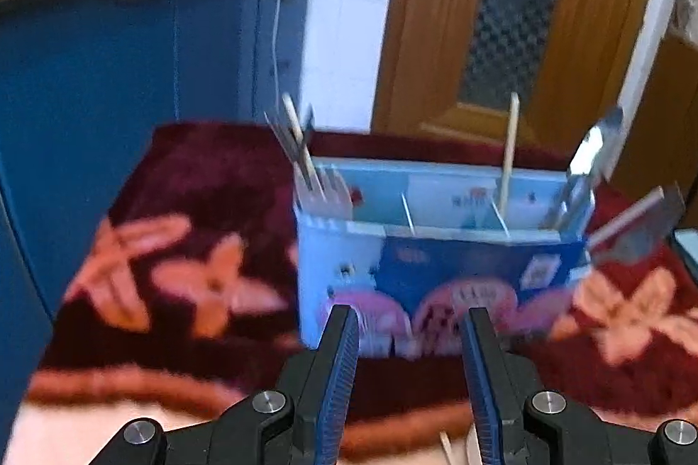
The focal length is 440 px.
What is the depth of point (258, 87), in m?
1.220
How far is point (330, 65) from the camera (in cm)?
154.4
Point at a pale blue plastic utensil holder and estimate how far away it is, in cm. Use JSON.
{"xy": [425, 249], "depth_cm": 22.3}
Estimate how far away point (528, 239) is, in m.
0.229
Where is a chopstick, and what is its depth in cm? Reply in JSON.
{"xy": [508, 166], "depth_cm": 27.4}
